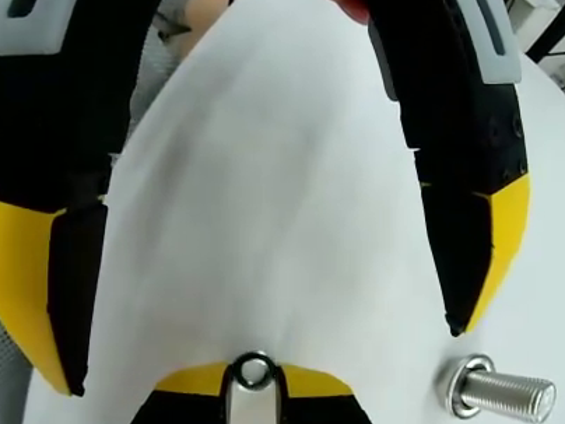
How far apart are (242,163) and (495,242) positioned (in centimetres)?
12.0

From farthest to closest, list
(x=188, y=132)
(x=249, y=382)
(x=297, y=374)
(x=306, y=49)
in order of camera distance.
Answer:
(x=306, y=49)
(x=188, y=132)
(x=249, y=382)
(x=297, y=374)

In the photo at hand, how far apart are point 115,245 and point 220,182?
61mm

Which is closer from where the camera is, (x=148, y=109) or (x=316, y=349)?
(x=316, y=349)

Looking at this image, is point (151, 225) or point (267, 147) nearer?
point (151, 225)

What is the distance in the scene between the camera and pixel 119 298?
12.0 centimetres

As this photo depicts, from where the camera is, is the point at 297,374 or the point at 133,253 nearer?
the point at 297,374

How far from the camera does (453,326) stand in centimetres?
7.6

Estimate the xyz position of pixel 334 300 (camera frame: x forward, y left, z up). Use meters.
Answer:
(0.133, -0.025, -0.040)

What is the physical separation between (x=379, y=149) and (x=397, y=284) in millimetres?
75

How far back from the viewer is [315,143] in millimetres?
158

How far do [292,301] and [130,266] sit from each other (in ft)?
0.256

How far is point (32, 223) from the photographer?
0.110 feet

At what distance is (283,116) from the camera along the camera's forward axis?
161 mm

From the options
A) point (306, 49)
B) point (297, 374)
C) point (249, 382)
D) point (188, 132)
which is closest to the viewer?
point (297, 374)

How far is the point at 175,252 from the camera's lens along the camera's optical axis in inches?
5.12

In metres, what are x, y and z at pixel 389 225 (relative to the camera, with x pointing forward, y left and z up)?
(0.149, -0.056, -0.006)

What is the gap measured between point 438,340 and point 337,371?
2.36 inches

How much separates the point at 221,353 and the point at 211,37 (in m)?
0.196

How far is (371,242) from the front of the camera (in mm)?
144

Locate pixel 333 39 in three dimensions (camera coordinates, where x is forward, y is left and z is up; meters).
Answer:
(0.190, -0.041, 0.126)

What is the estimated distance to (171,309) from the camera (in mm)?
122

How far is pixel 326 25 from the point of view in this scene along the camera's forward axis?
0.641 ft
